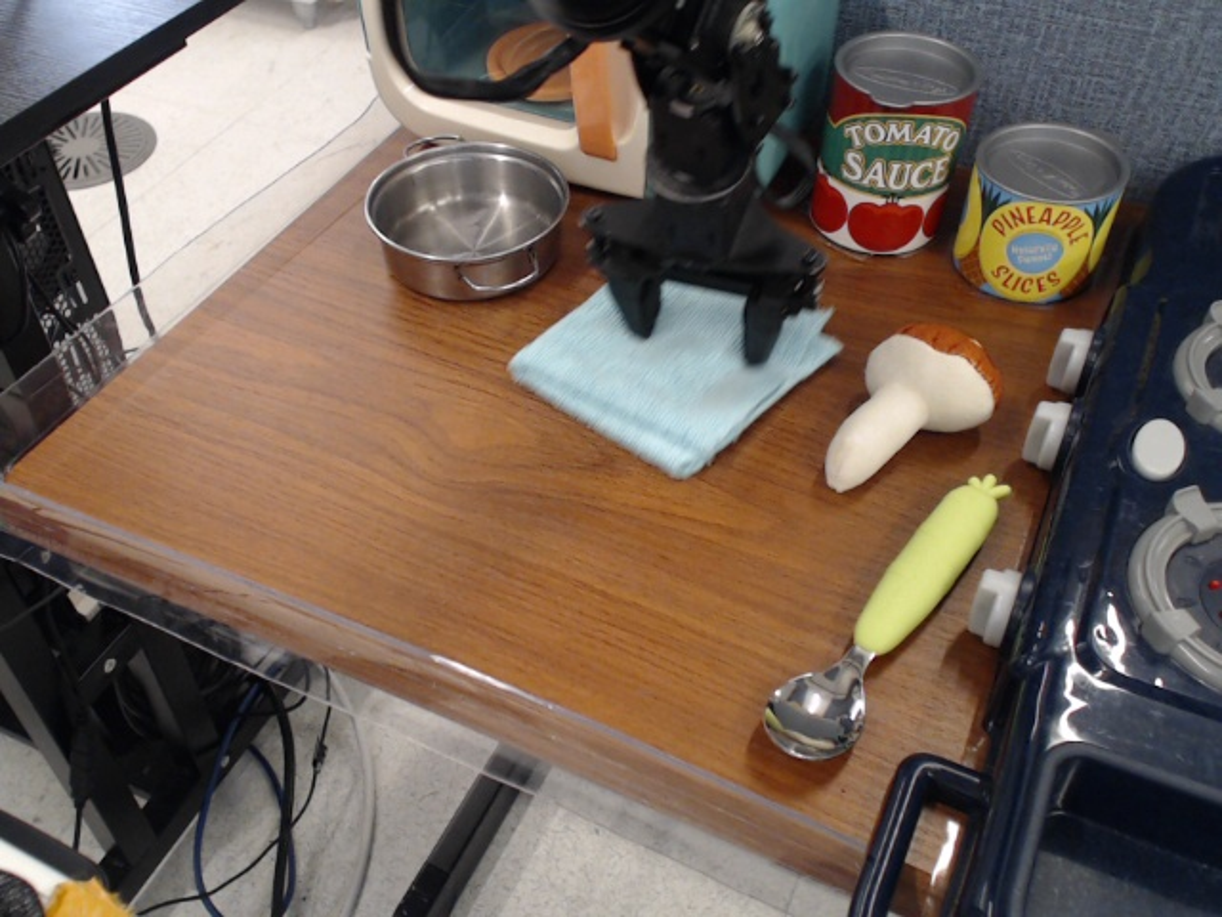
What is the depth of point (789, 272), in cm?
46.5
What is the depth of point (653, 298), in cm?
52.9
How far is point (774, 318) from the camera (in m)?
0.48
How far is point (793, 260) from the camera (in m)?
0.47
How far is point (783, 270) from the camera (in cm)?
46.4
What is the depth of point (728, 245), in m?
0.46
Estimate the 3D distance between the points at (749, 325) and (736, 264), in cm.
3.3
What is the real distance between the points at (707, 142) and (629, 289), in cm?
9.8
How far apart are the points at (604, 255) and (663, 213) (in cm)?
5.2
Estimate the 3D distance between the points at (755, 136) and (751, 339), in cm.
10.3
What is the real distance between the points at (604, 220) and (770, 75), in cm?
10.4
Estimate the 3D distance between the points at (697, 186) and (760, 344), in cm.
9.3
